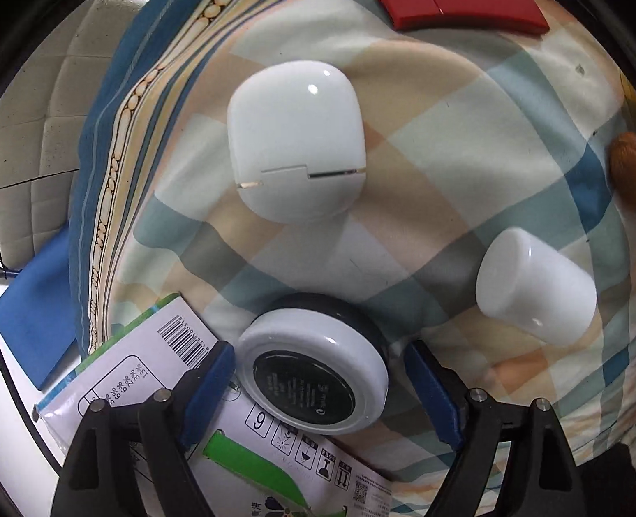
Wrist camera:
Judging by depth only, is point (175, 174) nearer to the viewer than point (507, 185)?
No.
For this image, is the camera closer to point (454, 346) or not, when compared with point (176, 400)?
No.
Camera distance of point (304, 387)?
0.09 meters.
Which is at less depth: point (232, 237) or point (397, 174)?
Point (397, 174).
